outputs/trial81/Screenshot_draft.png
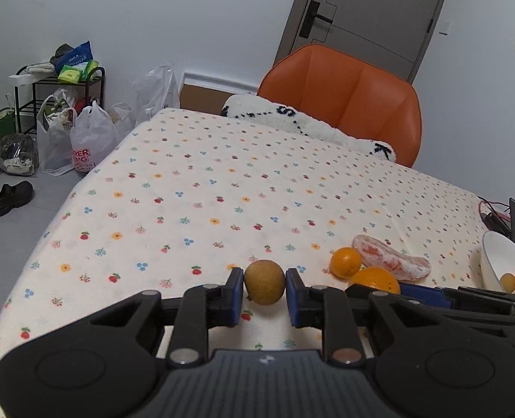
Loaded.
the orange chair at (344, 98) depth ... 0.750 metres
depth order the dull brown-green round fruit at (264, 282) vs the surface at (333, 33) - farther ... the surface at (333, 33)
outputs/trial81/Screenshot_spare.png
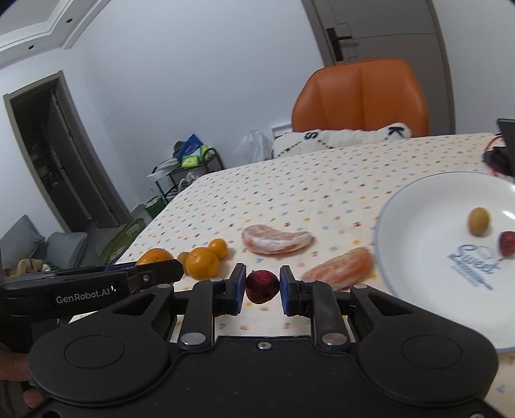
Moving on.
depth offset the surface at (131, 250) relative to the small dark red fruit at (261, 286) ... 0.265 metres
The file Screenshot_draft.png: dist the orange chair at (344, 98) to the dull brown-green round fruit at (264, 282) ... 0.748 metres
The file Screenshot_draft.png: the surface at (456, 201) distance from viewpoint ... 0.443 metres
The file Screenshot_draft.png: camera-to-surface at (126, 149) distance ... 0.281 metres
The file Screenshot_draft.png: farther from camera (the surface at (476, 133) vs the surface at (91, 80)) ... the surface at (91, 80)
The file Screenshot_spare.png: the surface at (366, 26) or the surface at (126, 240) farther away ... the surface at (126, 240)
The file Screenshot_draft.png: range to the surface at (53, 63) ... 1.150 metres
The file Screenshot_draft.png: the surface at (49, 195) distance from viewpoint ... 1.135 metres
